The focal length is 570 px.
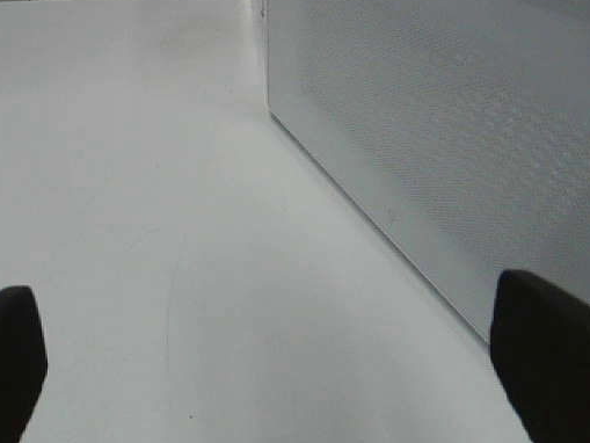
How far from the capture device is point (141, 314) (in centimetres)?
41.3

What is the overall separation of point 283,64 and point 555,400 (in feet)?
1.348

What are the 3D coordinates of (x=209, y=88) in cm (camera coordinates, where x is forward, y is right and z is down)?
(56.9, -8.7, -13.4)

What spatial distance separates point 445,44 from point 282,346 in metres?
0.222

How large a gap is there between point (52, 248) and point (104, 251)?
1.64 inches

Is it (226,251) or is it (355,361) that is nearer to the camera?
(355,361)

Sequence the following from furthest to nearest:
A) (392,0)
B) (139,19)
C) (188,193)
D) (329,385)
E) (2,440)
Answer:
(139,19) → (188,193) → (329,385) → (392,0) → (2,440)

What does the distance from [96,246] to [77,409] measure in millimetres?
128

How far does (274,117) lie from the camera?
543 millimetres

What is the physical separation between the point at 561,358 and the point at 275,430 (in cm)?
29.1

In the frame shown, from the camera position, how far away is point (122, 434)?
363mm

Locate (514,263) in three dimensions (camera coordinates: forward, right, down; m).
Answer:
(0.338, 0.125, 0.024)

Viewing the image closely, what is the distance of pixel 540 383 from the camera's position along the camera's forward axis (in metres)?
0.109

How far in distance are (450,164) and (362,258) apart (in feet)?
0.407

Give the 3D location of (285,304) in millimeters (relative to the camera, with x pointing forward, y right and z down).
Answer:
(420, -7, 60)

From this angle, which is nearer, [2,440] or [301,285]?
[2,440]

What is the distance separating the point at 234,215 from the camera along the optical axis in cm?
47.0

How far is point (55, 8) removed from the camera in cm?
65.4

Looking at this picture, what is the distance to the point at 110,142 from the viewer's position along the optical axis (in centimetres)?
52.0

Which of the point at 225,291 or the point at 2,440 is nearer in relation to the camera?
the point at 2,440

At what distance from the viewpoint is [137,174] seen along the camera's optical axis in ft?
1.628

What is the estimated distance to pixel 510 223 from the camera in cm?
32.5

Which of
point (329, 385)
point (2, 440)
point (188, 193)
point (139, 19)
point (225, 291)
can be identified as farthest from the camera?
point (139, 19)
